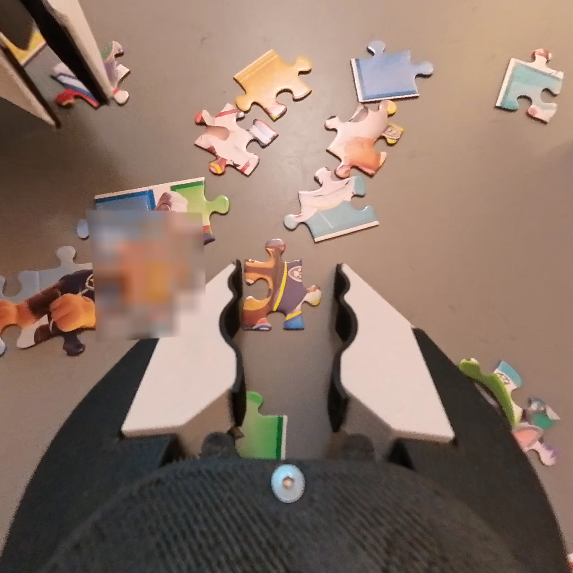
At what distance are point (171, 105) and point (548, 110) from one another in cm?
23.2

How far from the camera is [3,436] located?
14.2 cm

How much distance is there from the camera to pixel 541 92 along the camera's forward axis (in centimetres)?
17.3

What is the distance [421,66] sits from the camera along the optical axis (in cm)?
17.7

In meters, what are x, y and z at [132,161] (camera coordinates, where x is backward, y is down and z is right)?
(-0.169, -0.075, -0.091)

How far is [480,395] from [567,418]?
125 mm

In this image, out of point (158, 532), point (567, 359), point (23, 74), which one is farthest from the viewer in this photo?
point (567, 359)

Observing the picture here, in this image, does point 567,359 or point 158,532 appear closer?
point 158,532

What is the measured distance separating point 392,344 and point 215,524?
0.205 feet

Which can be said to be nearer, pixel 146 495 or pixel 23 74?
pixel 146 495

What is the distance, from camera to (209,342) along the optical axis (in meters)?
0.085

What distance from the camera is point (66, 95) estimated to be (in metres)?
0.177

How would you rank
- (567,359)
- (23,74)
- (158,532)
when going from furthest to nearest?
(567,359) > (23,74) > (158,532)

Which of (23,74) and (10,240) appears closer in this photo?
(23,74)

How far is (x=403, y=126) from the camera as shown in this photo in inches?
6.78

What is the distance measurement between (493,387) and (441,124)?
0.155 meters

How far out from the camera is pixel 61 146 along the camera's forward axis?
0.171 meters

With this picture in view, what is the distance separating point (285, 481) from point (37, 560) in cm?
4.0

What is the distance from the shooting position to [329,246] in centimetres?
15.9

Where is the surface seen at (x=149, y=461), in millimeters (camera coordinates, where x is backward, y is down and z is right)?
(-56, 35, -28)

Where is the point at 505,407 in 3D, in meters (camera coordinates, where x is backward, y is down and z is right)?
(-0.141, 0.062, 0.113)

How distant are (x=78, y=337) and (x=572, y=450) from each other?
261mm

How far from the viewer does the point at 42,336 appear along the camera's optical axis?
150 mm
